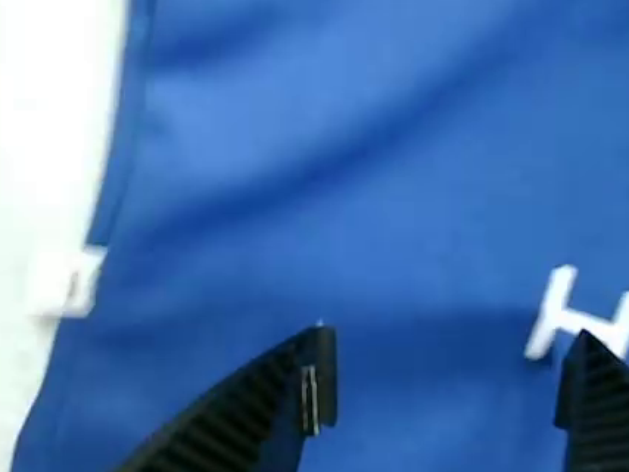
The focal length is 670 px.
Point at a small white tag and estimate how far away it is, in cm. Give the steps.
Pixel: (64, 275)
Edge pixels: (28, 282), (96, 282)
Size in pixels = 96 - 28 = 68 px
Physical size ≈ 1.4 cm
Distance = focal length * physical size / size in pixels = 670 * 1.4 / 68 = 13.8 cm
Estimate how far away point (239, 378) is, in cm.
11.2
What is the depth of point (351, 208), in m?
0.142
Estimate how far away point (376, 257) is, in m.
0.143
